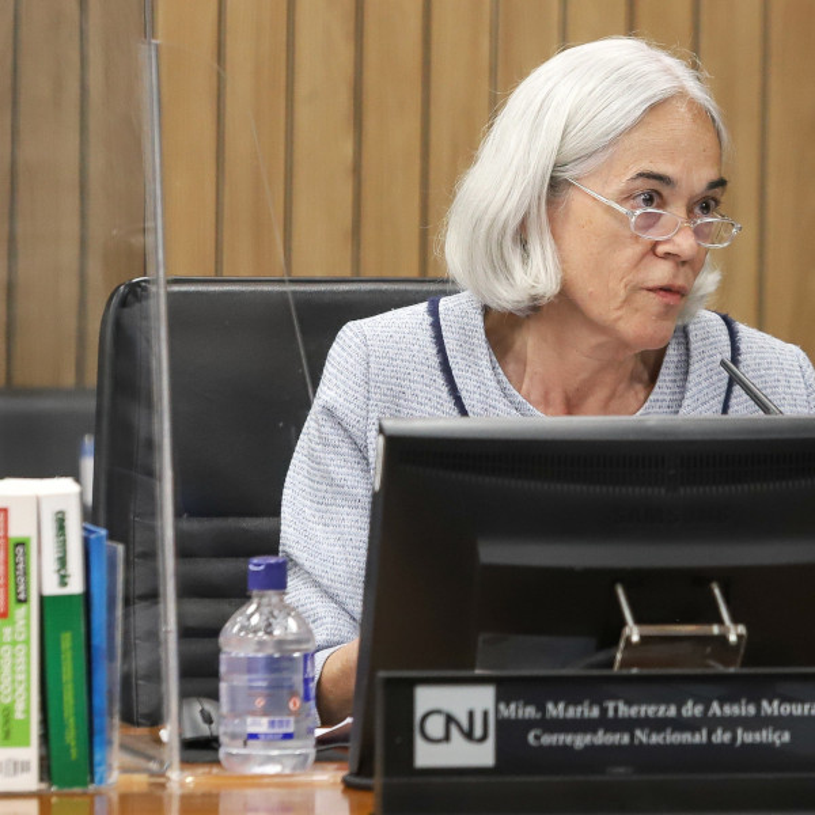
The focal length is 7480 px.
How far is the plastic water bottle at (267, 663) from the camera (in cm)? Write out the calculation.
Opposite edges: (267, 555), (267, 773)
Physical span parallel to the image plane ≈ 16.6 cm
Span in the image = 773 - 555 = 218 px
Depth = focal length · physical span / span in the image = 7480 · 16.6 / 218 = 569.6 cm
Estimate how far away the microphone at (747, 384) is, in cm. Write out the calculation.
Opposite edges: (720, 360), (776, 415)
Physical span parallel to the image plane ≈ 6.2 cm
Span in the image = √((776 - 720)² + (415 - 360)²) = 78 px
Depth = focal length · physical span / span in the image = 7480 · 6.2 / 78 = 594.6 cm
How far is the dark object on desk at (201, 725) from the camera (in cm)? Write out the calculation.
Opposite edges: (198, 697), (198, 747)
Physical span parallel to the image plane ≈ 3.9 cm
Span in the image = 747 - 697 = 50 px
Depth = focal length · physical span / span in the image = 7480 · 3.9 / 50 = 583.4 cm
